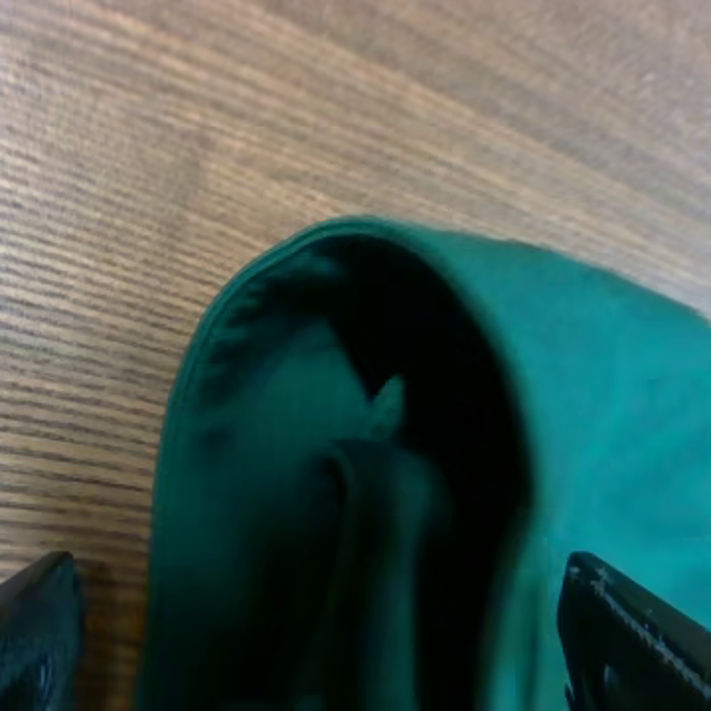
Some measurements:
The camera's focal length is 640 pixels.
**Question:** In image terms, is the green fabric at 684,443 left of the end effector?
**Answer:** no

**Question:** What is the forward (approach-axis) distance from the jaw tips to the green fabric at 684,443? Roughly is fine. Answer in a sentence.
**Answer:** The gripper's remaining advance to be level with the green fabric at 684,443 is 7 cm.

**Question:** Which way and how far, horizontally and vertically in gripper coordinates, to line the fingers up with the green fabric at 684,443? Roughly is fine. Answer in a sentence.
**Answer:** The sideways and vertical offset from the gripper's axis to the green fabric at 684,443 is 10 cm right and 2 cm down.

